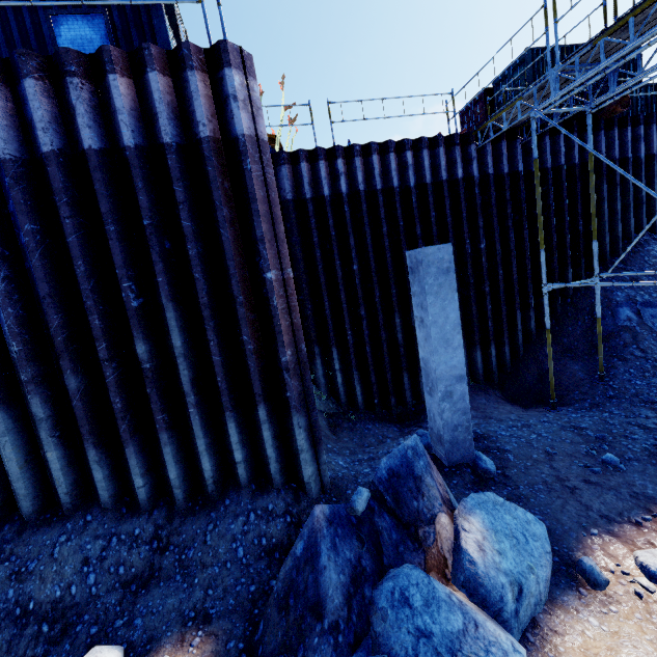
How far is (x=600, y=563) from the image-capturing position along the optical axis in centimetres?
429

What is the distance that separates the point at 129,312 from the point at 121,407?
4.59 feet

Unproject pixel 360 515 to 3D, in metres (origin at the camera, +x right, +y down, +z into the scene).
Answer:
(0.37, 2.14, 3.81)

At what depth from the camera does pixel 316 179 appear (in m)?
9.00

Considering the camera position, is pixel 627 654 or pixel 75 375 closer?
pixel 627 654

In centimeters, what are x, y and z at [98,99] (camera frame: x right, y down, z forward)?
(-313, -311, 450)

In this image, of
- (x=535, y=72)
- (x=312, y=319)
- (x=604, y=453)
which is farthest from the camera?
(x=535, y=72)

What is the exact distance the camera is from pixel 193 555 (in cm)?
477

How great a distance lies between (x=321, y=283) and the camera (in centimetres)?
922

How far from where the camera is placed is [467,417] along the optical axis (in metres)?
6.37

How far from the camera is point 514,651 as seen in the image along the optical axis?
2.79 meters

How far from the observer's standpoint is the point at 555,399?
8.43 m

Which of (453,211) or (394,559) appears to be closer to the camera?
(394,559)

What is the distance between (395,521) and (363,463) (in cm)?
313

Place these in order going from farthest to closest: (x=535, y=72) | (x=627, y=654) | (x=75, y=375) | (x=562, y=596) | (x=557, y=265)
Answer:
(x=535, y=72) > (x=557, y=265) > (x=75, y=375) > (x=562, y=596) > (x=627, y=654)

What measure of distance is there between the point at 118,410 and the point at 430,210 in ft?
29.2

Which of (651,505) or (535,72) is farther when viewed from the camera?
(535,72)

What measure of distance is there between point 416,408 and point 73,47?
11.5 meters

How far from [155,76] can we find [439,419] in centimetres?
706

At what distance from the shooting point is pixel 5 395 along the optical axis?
4644 millimetres

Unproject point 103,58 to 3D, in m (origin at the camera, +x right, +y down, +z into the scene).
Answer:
(-2.95, -3.54, 4.35)

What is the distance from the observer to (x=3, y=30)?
6.11 meters

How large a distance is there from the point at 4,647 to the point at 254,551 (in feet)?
9.75
